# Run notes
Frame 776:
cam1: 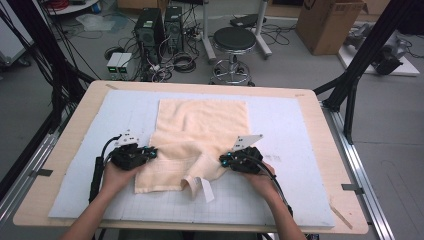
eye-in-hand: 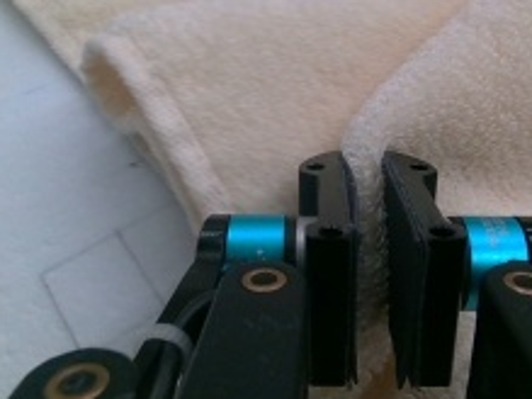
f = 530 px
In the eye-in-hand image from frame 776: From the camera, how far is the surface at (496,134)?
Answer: 122 millimeters.
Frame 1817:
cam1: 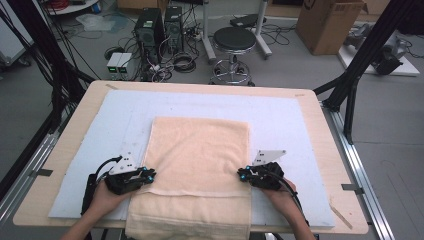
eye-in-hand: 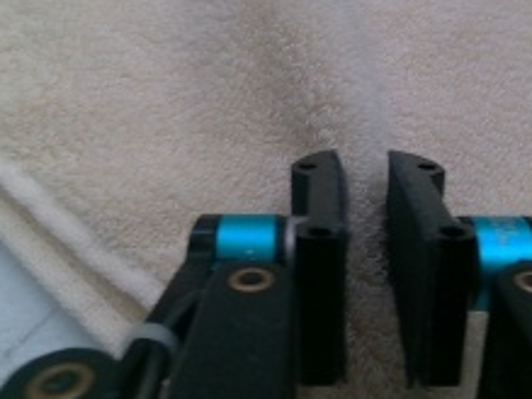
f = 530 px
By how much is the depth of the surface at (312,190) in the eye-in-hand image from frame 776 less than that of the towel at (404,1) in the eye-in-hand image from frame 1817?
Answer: 69 millimeters.
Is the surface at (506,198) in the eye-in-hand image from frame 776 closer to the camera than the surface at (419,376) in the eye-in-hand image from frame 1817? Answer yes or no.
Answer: No.
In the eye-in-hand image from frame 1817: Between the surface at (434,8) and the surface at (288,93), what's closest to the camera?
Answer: The surface at (288,93).
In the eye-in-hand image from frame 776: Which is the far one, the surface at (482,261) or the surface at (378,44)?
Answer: The surface at (378,44).
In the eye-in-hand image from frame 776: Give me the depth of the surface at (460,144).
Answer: 119 millimeters.
